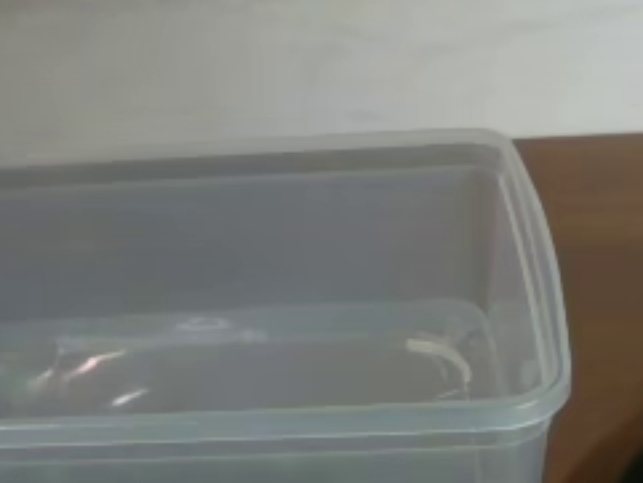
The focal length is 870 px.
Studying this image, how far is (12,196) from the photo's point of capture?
40.8 centimetres

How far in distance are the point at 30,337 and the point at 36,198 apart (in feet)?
0.265

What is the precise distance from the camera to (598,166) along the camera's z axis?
567mm

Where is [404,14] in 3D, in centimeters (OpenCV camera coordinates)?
(5.7, -15.4, 58.6)

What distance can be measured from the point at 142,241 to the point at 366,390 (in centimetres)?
12.7

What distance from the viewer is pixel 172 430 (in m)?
0.226

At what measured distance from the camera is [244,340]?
0.430 meters

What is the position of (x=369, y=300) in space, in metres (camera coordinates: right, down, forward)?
(0.024, 0.029, 0.426)

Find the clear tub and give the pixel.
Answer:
[132,377]

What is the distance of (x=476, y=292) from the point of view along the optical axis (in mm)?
409

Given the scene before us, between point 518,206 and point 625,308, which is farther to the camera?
point 625,308

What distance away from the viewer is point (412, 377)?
39.1 centimetres

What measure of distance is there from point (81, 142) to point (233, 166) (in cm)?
30.3

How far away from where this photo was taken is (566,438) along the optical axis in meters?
0.349

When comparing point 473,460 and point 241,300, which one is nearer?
point 473,460

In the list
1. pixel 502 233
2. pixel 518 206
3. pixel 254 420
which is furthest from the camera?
pixel 502 233

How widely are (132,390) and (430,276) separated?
14.9cm

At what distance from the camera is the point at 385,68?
23.82 inches
